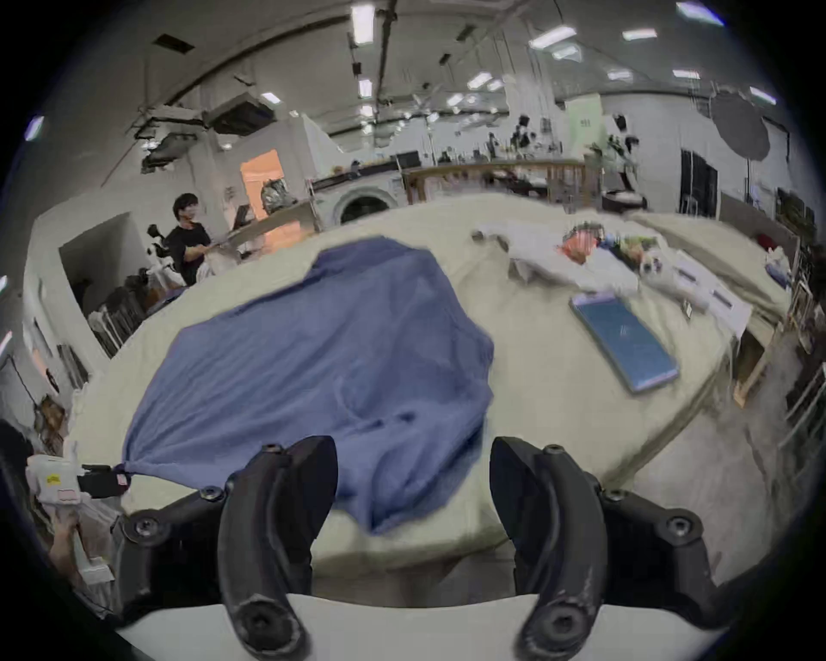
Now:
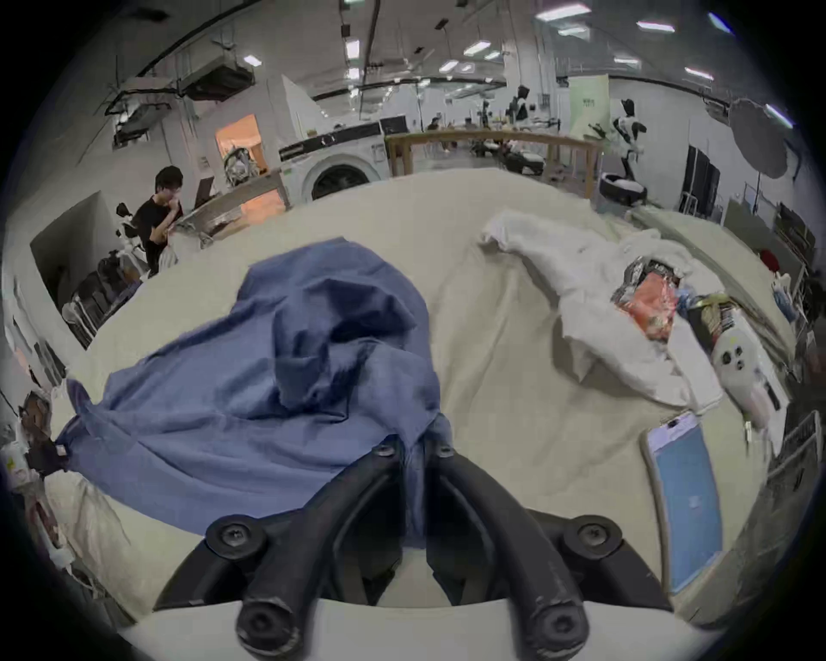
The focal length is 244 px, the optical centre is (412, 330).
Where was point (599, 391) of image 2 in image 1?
[539, 286]
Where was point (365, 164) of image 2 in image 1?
[386, 195]
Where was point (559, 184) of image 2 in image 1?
[562, 203]
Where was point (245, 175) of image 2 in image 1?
[280, 204]
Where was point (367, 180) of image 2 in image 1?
[387, 207]
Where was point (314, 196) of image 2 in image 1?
[342, 221]
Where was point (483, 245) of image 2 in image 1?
[473, 236]
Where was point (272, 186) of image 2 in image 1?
[300, 215]
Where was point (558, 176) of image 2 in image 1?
[563, 197]
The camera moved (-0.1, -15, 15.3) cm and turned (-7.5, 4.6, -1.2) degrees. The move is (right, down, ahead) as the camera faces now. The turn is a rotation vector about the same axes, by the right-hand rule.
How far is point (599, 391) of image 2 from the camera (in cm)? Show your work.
In image 1: (539, 286)
Lens distortion: too large to triangulate
Depth ≈ 16.0 cm
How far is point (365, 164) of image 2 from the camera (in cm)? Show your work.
In image 1: (386, 195)
Lens distortion: too large to triangulate
Depth ≈ 114.3 cm
